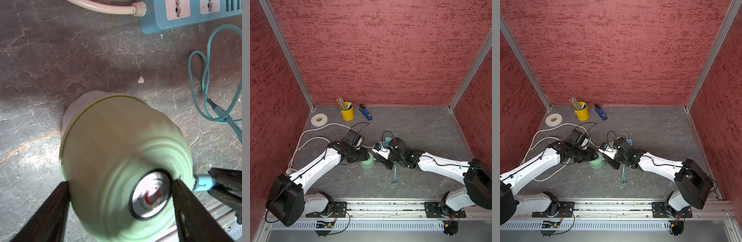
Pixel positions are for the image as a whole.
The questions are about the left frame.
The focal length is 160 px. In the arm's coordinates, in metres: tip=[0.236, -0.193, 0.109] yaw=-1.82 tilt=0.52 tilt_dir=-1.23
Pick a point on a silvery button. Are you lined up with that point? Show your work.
Silvery button: at (150, 195)
Going straight down, the gripper lands at: (121, 189)
Gap right in the picture ≈ 0.012 m
Gap up in the picture ≈ 0.003 m
Picture right, in the arm's axes = (cos(yaw), sin(yaw)) = (cos(-1.82), sin(-1.82)) = (-0.247, -0.969)
Picture up, in the arm's axes = (-sin(yaw), cos(yaw)) = (0.969, -0.247)
Move = gap right × picture right + gap up × picture up = 0.012 × (-0.247, -0.969) + 0.003 × (0.969, -0.247) = (0.000, -0.012) m
New position = tip + move = (0.236, -0.193) + (0.000, -0.012) = (0.236, -0.205) m
Length of the move = √(0.000² + (-0.012)²) = 0.012 m
Lined up (within 0.02 m)? 0.012 < 0.02, so yes
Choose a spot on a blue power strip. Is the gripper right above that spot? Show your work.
Blue power strip: at (194, 21)
Going straight down, the gripper lands at: (121, 189)
Gap right in the picture ≈ 0.127 m
Gap up in the picture ≈ 0.114 m
Picture right, in the arm's axes = (cos(yaw), sin(yaw)) = (cos(-1.82), sin(-1.82)) = (-0.247, -0.969)
Picture up, in the arm's axes = (-sin(yaw), cos(yaw)) = (0.969, -0.247)
Move = gap right × picture right + gap up × picture up = 0.127 × (-0.247, -0.969) + 0.114 × (0.969, -0.247) = (0.079, -0.151) m
New position = tip + move = (0.236, -0.193) + (0.079, -0.151) = (0.315, -0.344) m
Length of the move = √(0.079² + (-0.151)²) = 0.170 m
Lined up (within 0.02 m)? 0.170 ≥ 0.02, so no
